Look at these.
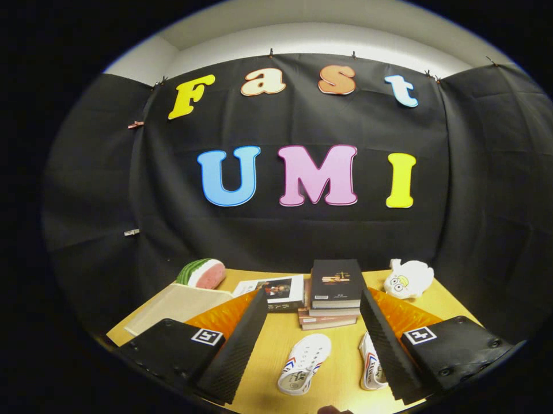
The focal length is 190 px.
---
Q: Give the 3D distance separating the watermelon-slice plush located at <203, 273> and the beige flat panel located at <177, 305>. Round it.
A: 22 cm.
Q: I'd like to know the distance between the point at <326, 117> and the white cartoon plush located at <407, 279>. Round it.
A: 88 cm.
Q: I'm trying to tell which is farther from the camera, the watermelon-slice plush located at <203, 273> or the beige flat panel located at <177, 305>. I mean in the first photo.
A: The watermelon-slice plush.
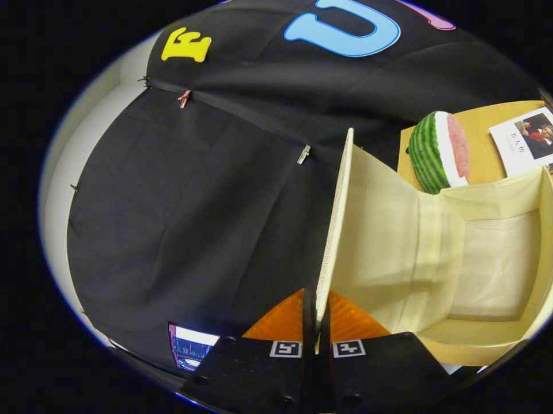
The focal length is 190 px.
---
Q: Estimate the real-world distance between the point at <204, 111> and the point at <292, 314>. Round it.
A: 112 cm.
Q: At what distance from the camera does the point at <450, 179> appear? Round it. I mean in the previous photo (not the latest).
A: 69 cm.
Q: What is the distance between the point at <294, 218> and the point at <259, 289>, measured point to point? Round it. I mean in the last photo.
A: 44 cm.
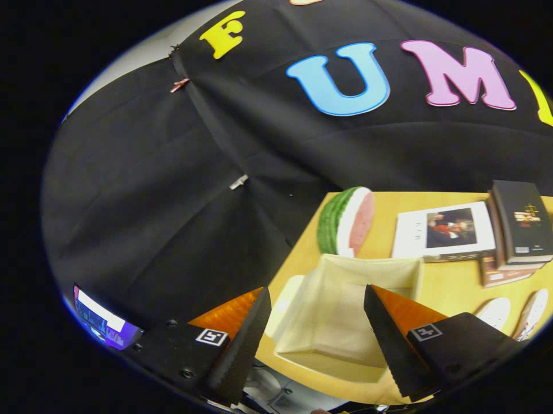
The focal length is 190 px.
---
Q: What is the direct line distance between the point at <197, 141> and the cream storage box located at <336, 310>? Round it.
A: 108 cm.
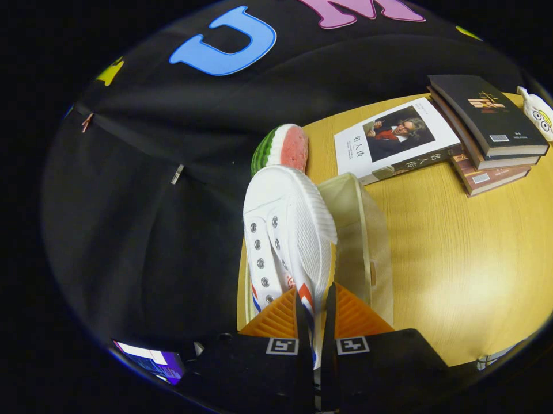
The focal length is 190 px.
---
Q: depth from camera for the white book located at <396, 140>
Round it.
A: 31 cm.
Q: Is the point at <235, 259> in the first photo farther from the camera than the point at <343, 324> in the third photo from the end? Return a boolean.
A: True
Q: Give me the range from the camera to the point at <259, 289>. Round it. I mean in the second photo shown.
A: 82 cm.
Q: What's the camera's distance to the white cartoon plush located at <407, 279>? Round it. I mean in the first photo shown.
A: 48 cm.
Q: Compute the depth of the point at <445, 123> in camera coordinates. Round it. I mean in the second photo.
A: 29 cm.
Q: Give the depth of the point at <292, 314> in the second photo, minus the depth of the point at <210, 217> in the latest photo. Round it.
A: -96 cm.
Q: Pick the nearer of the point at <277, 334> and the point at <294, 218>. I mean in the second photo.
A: The point at <277, 334>.
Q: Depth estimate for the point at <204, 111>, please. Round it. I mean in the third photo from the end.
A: 87 cm.
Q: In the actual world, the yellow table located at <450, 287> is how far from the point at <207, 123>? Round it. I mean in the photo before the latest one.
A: 131 cm.
